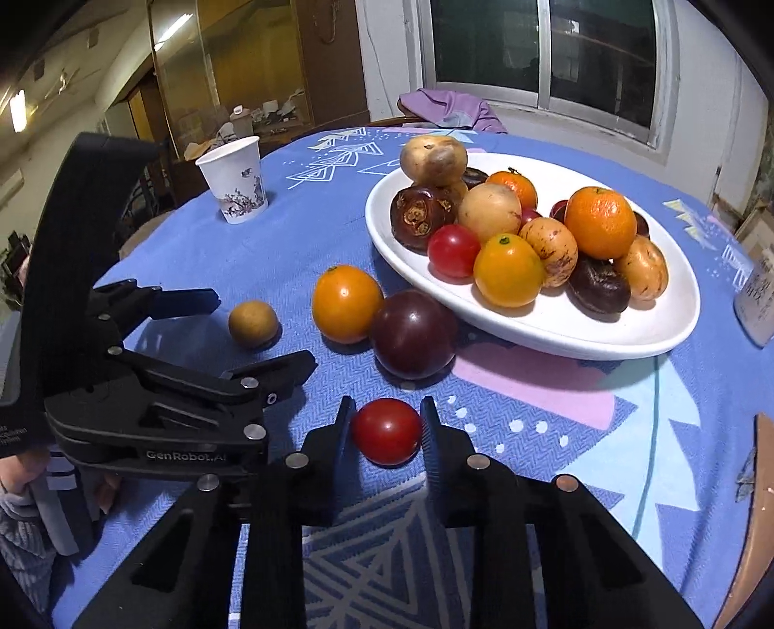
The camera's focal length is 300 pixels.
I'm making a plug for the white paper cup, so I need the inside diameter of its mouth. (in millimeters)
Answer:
64
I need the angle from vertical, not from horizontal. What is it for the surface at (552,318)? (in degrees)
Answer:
88
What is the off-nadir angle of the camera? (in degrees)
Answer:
43
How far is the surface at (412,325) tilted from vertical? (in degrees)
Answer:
62
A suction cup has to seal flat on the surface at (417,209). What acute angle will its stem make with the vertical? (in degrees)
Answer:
49
